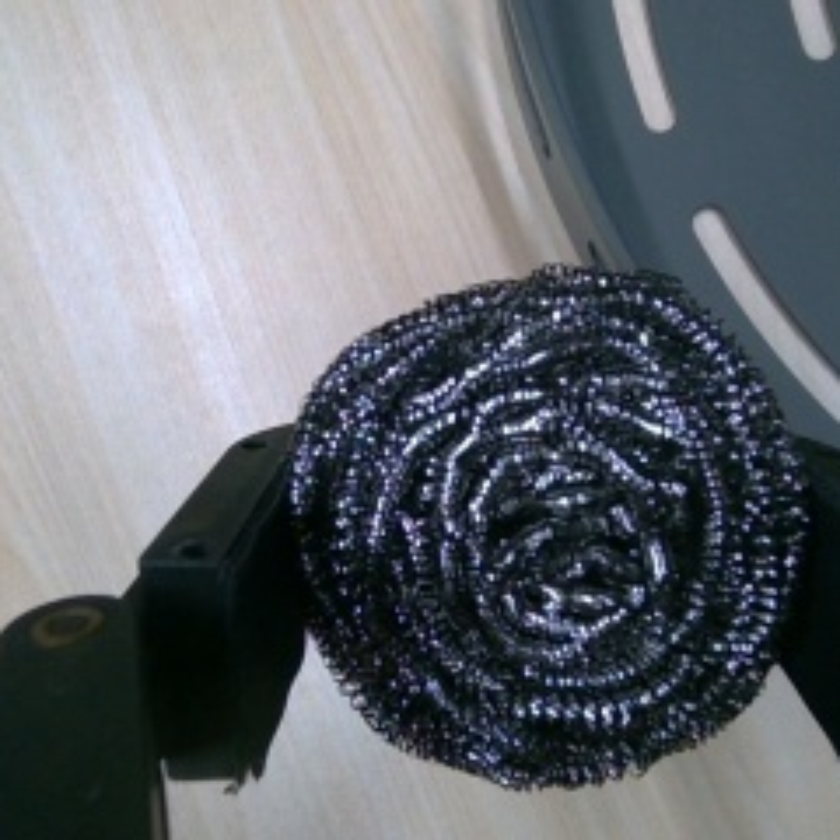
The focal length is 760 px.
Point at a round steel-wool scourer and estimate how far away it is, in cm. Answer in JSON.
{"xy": [551, 470], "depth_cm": 6.3}
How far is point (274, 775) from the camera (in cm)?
19.2
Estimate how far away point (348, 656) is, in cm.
7.1
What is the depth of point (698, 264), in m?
0.18
